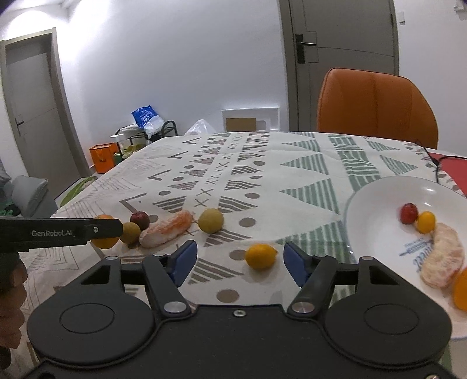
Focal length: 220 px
[request] With the camera turning leftward, would whatever is at the centre of the current view leave the shot later or earlier than the white plate at (371, 221)?
[reply] later
[request] If the red fruit at (409, 213) tows the small orange fruit at (261, 256) behind it, which way is the pair heading in the image, right or left?
[reply] right
[request] Packing a shelf left to right in the order shown in the photo, does the brownish round fruit at (130, 232) go in before or after the small yellow fruit at (426, 222)?
[reply] before
[request] Which direction, right or left, is a sideways-moving arm going if it passes over the brownish round fruit at (130, 232) before the red fruit at (409, 213)?
[reply] right
[request] To push the small yellow fruit at (426, 222) off the farther of the photo's left and right edges, which side of it do I poke, right or left?
[reply] right
